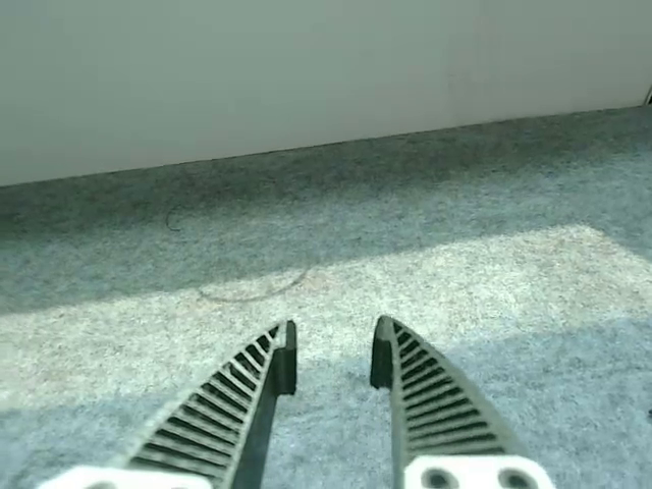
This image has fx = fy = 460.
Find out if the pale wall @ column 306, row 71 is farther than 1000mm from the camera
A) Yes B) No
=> B) No
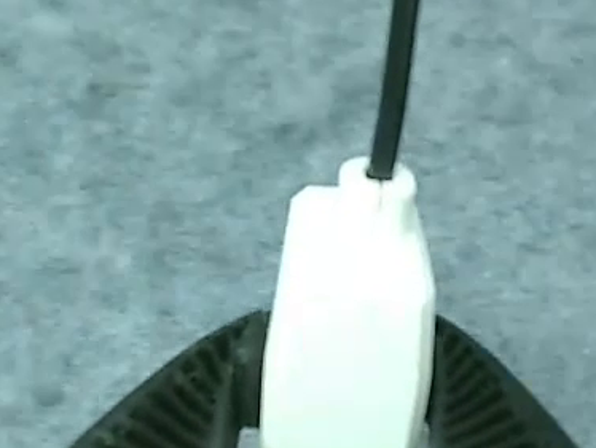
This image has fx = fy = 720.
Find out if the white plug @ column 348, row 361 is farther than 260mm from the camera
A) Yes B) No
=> B) No
